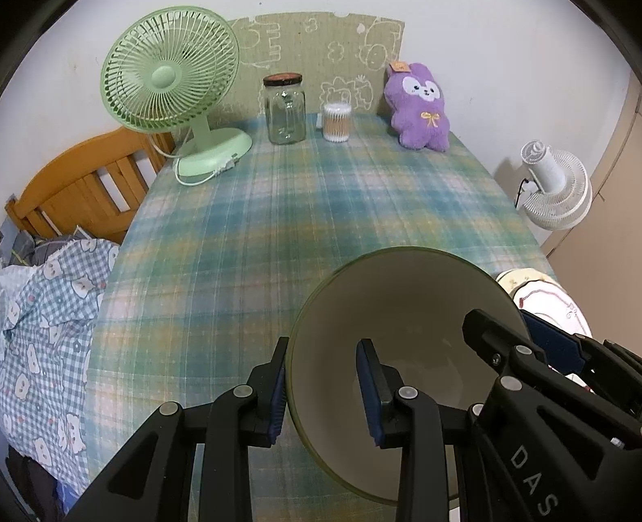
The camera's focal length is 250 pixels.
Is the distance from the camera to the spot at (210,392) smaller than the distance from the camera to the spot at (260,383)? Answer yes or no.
No.
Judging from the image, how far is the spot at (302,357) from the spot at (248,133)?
Roughly 53.6 cm.
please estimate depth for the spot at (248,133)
It's roughly 49.4 cm from the lens.
